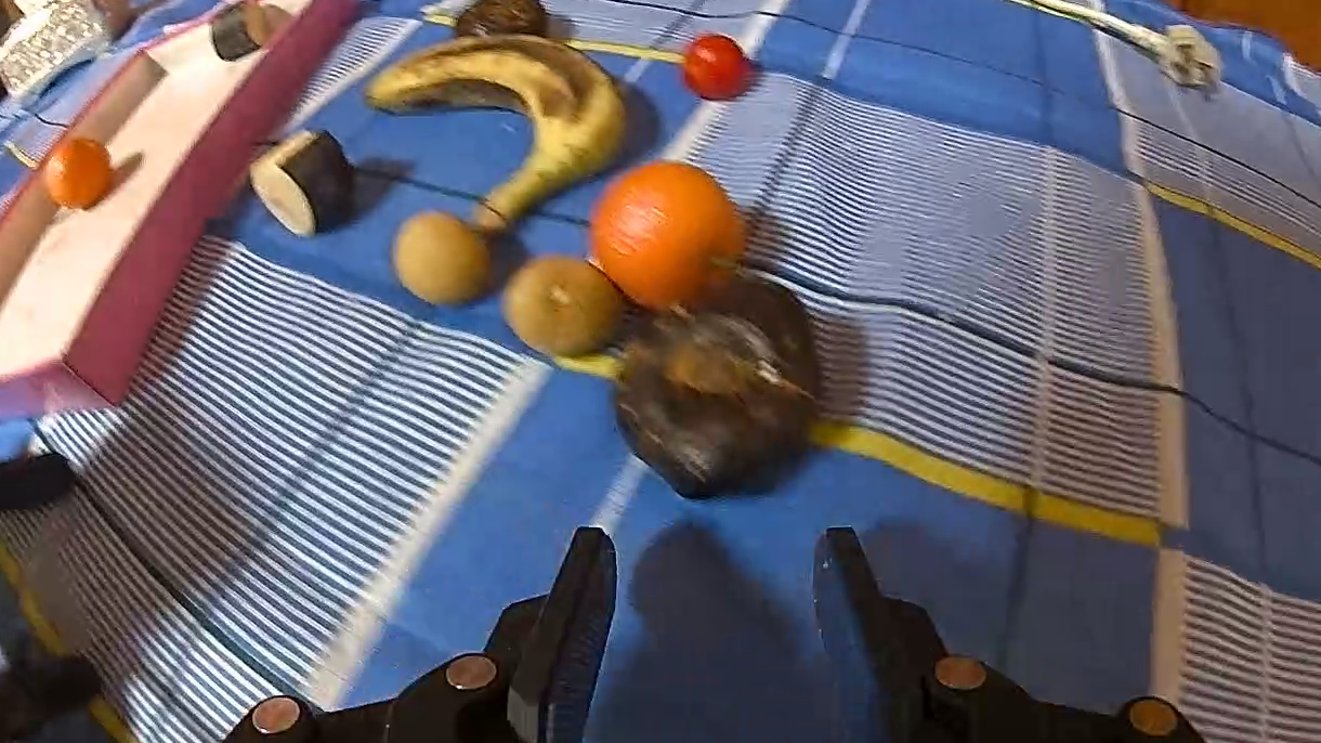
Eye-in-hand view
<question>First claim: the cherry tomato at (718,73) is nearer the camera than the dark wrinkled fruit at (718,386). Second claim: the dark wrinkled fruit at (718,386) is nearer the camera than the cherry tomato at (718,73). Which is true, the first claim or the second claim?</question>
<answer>The second claim.</answer>
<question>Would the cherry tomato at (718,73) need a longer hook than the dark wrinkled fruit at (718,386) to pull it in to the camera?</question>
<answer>Yes.</answer>
